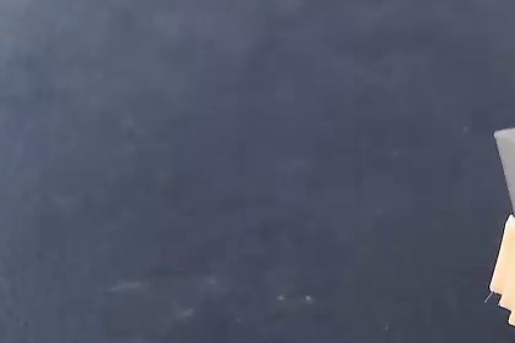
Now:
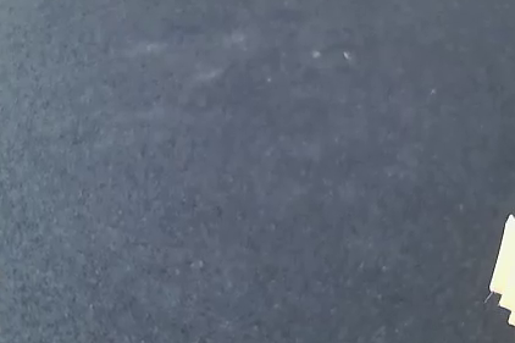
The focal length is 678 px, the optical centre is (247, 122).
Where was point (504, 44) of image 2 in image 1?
[455, 282]
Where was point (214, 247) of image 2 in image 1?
out of view
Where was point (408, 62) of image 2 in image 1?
[364, 305]
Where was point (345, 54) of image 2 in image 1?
[307, 299]
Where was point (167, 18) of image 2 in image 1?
[148, 262]
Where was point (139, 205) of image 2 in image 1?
out of view
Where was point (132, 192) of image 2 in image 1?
out of view
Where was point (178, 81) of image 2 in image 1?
[157, 319]
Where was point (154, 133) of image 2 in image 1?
out of view
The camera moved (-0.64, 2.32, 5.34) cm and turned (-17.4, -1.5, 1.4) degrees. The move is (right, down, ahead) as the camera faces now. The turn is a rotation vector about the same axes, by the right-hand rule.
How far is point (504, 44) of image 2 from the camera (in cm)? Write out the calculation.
Same point in image 1: (455, 282)
Lens distortion: too large to triangulate
Estimated depth ≈ 43.5 cm
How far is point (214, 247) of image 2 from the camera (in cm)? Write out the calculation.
Same point in image 1: out of view, so can't triangulate
Estimated depth ≈ 36.8 cm
